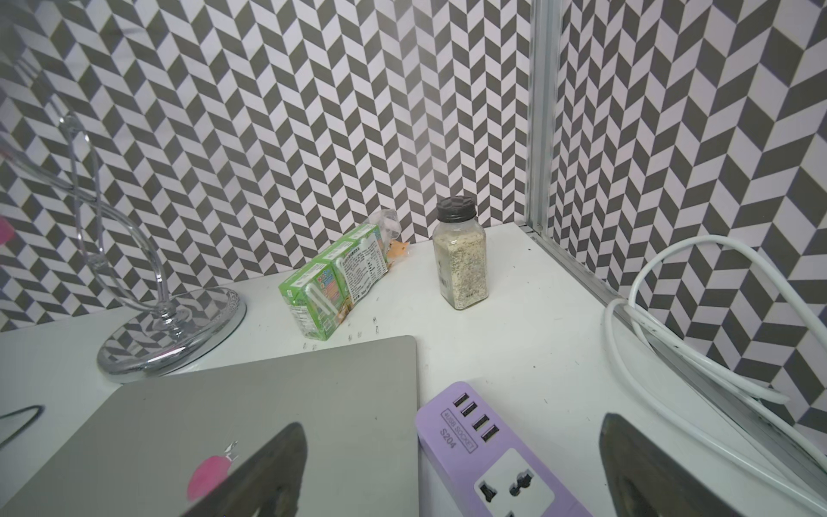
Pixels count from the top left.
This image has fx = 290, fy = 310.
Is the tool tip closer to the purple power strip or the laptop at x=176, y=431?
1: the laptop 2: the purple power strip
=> 2
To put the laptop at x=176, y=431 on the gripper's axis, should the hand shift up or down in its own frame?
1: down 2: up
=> 1
